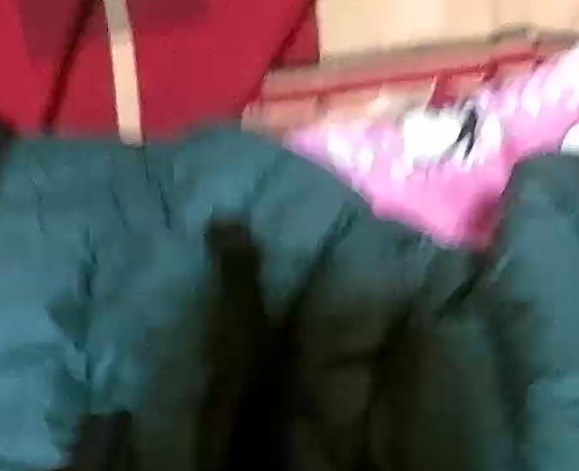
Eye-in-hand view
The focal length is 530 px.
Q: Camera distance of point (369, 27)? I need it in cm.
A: 26 centimetres
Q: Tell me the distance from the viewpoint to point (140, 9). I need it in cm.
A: 25 centimetres
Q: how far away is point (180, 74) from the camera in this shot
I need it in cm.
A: 26 centimetres
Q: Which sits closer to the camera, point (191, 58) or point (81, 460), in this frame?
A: point (81, 460)
